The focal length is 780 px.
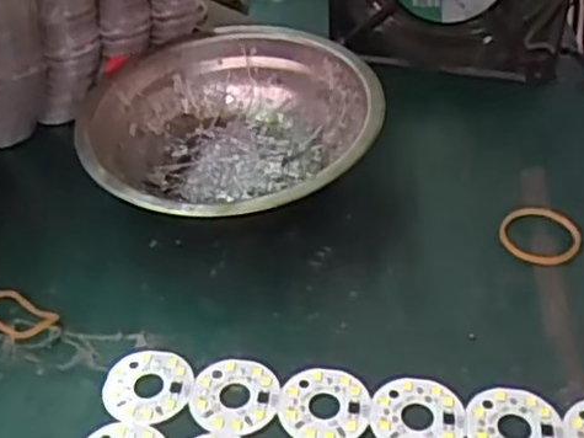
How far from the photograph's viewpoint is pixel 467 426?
25.4 cm

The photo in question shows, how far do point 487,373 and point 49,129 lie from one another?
0.25m

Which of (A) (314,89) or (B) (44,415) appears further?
(A) (314,89)

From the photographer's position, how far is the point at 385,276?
30.9cm

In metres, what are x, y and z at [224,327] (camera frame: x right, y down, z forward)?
(-0.025, 0.040, 0.288)

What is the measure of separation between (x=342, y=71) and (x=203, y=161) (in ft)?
0.25

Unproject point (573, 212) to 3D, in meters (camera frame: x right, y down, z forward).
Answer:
(0.119, -0.003, 0.332)

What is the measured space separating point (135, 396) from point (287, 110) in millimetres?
166

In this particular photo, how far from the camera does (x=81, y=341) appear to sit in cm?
28.7

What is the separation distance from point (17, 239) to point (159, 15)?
0.14 metres

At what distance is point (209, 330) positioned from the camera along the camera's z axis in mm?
288

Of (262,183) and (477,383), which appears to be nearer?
(477,383)

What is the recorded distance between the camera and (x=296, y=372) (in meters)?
0.27

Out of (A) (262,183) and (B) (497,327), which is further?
(A) (262,183)

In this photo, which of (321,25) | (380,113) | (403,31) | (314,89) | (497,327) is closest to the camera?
(497,327)

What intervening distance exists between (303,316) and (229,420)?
0.172ft

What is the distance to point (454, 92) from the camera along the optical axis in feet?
1.35

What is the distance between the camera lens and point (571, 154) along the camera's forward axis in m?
0.37

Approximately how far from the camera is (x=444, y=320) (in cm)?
29.1

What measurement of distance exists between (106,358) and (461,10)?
0.802 feet

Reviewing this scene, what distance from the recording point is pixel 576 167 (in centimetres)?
35.8

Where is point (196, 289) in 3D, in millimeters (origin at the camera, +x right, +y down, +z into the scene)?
(-38, 28, 308)

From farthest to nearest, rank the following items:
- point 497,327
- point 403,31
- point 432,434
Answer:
point 403,31, point 497,327, point 432,434
